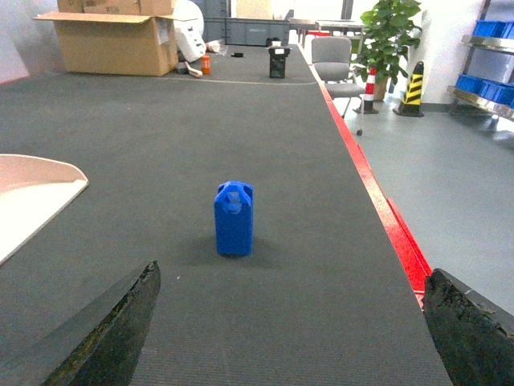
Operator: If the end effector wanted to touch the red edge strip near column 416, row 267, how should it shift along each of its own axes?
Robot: 18.7 cm to the right, 21.5 cm down, 24.3 cm forward
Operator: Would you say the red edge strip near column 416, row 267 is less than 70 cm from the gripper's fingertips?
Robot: yes
